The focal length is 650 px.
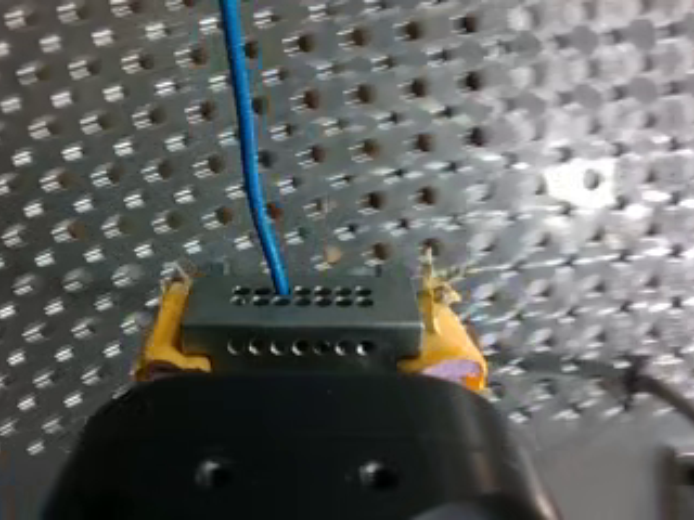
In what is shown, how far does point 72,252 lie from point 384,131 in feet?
0.437

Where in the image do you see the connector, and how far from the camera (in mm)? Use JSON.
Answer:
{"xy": [298, 317], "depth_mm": 119}

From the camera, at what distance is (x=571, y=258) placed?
259mm

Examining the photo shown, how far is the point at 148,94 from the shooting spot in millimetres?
247

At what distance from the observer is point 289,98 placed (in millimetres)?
247

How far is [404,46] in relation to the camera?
0.244m

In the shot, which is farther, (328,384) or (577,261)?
(577,261)

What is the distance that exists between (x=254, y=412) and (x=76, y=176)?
0.202 m

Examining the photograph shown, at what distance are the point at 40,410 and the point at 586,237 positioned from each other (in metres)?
0.233

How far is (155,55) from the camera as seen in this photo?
0.244 metres

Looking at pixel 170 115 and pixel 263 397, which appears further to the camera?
pixel 170 115

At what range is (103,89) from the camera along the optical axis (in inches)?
9.69

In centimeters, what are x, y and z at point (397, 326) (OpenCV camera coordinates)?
(0.9, 1.2, 11.9)

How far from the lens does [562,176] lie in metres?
0.253

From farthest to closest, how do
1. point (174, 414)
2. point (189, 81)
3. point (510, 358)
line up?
point (510, 358) > point (189, 81) > point (174, 414)

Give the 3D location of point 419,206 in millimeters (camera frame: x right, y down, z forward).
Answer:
(28, -20, 255)

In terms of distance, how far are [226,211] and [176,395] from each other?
0.582ft

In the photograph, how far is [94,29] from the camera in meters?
0.243
